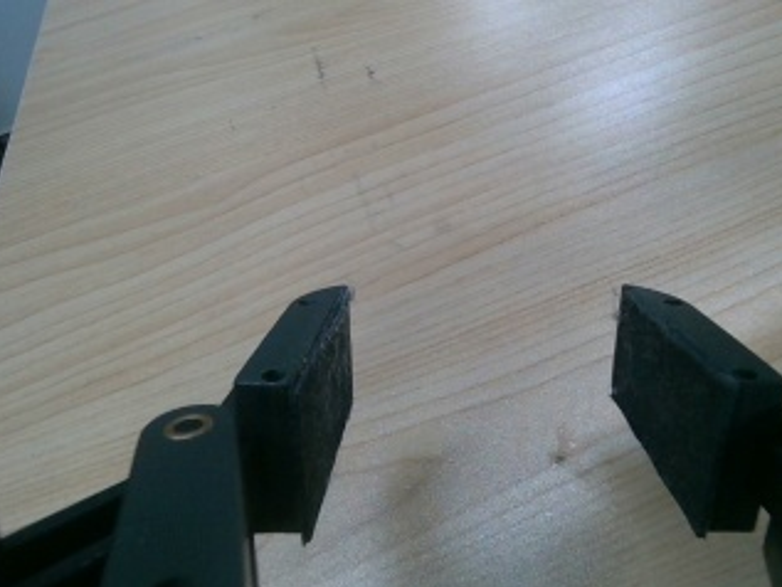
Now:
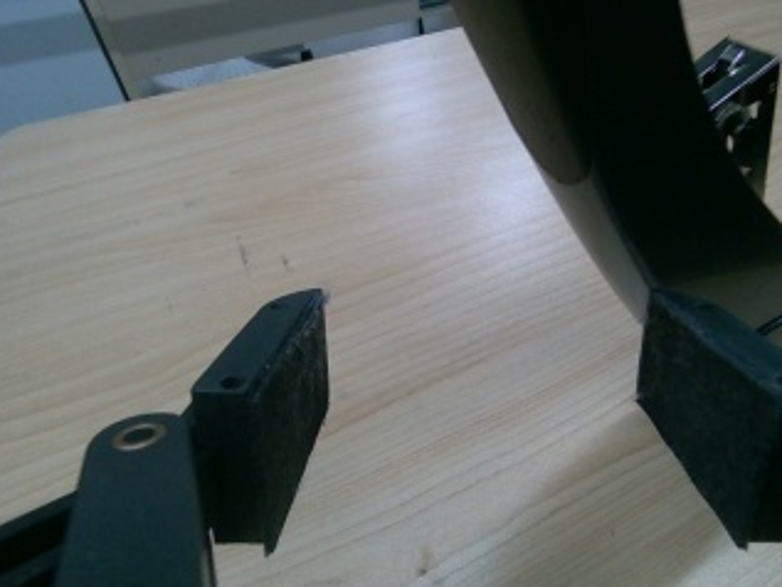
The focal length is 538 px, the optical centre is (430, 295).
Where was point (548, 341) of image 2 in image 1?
[738, 162]
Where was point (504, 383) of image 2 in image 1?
[672, 216]
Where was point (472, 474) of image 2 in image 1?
hidden
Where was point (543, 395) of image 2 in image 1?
[733, 233]
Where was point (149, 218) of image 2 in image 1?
[212, 34]
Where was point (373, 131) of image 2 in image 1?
out of view
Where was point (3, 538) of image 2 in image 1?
on the gripper
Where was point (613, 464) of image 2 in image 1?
out of view
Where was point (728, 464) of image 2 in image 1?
on the gripper
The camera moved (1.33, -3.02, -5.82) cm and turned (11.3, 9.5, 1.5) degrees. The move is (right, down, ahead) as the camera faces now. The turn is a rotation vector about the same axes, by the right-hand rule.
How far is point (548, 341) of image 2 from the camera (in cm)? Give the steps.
Same point in image 1: (738, 162)
Lens distortion: small
Corrected for the turn = (738, 162) rotated by (-11.3, -9.5, -1.5) degrees = (620, 270)
Parallax in x = 620 - 548 = 72 px
Pixels from centre = 620 - 430 = 190 px
Depth = (focal length * move right - pixels from centre * move ahead) / parallax = (538 * 1.33 - 190 * (-5.82)) / 72 = (715.54 - (-1105.8)) / 72 = 1821.34 / 72 = 25.3 cm
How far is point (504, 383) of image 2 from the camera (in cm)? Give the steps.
Same point in image 1: (672, 216)
Lens distortion: small
Corrected for the turn = (672, 216) rotated by (-11.3, -9.5, -1.5) degrees = (569, 320)
Parallax in x = 569 - 504 = 65 px
Pixels from centre = 569 - 430 = 139 px
Depth = (focal length * move right - pixels from centre * move ahead) / parallax = (538 * 1.33 - 139 * (-5.82)) / 65 = (715.54 - (-808.98)) / 65 = 1524.52 / 65 = 23.5 cm
